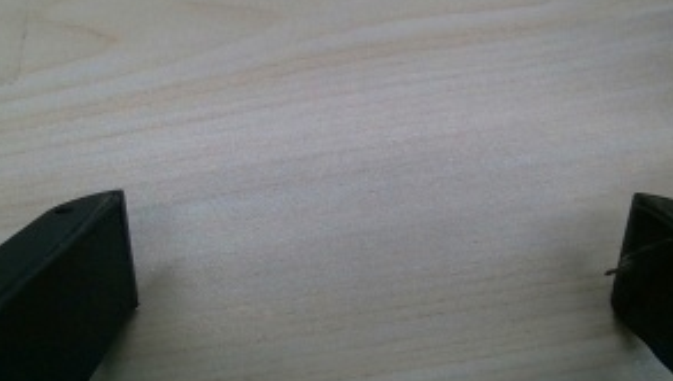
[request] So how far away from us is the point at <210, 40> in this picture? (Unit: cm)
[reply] 12.8 cm.
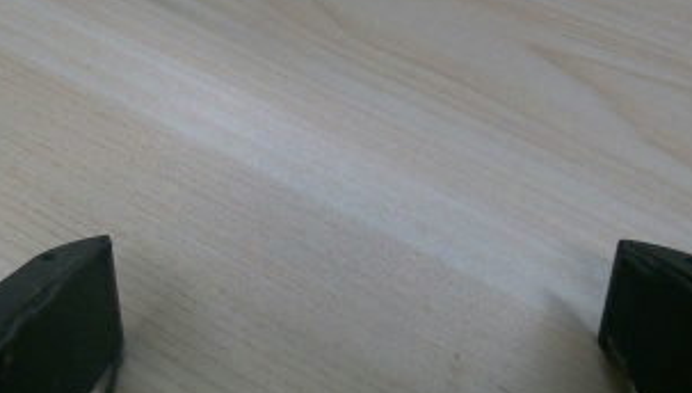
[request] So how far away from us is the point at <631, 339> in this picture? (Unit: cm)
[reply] 7.9 cm.
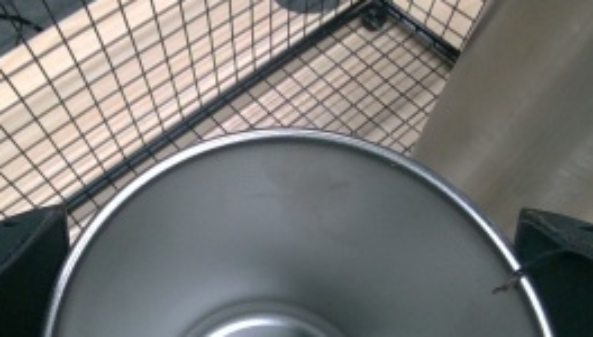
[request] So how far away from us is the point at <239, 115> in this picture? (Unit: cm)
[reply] 27.3 cm.
